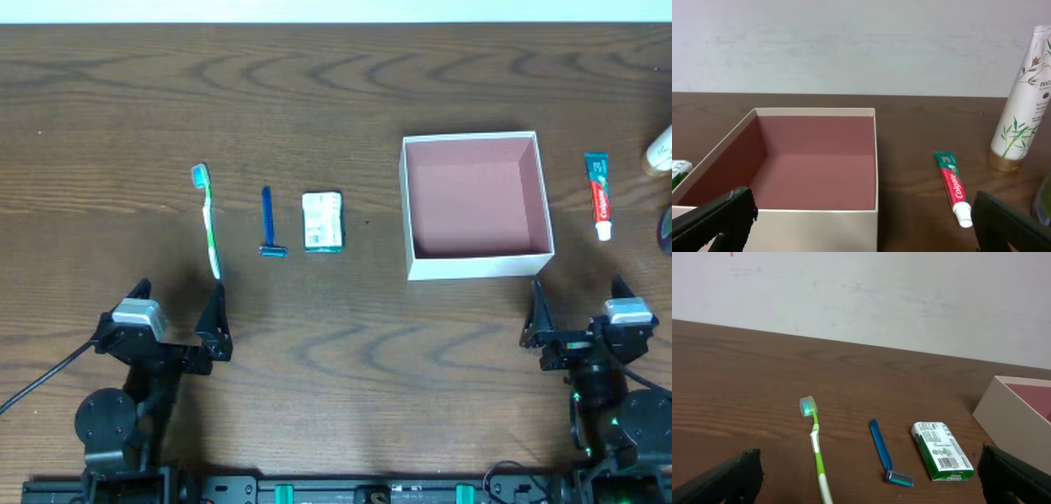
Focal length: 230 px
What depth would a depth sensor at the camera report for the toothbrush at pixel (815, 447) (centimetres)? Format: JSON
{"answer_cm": 29.2}
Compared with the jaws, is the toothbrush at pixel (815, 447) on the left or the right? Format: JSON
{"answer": "left"}
